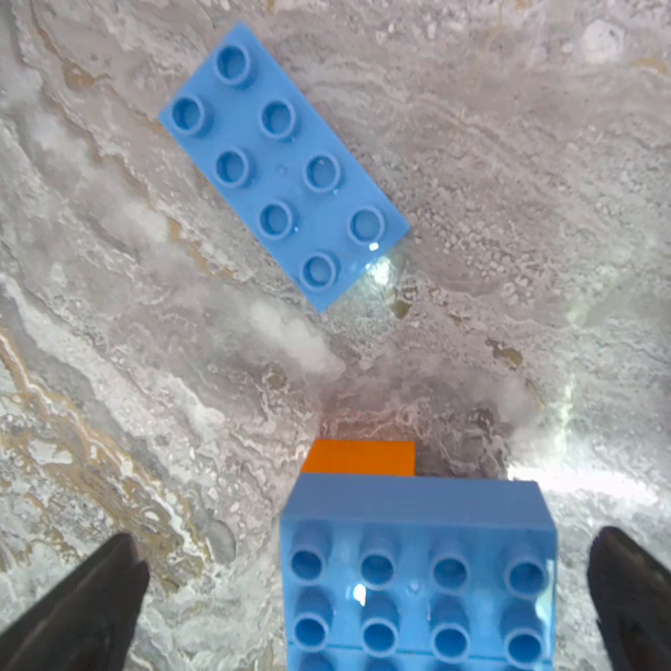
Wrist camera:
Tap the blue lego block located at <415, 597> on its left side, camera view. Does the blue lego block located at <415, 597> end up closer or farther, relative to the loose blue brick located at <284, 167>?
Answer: farther
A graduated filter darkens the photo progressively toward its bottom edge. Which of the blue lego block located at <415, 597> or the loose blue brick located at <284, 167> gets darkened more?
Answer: the blue lego block
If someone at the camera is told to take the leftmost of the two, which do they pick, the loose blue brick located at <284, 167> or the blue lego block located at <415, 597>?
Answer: the loose blue brick
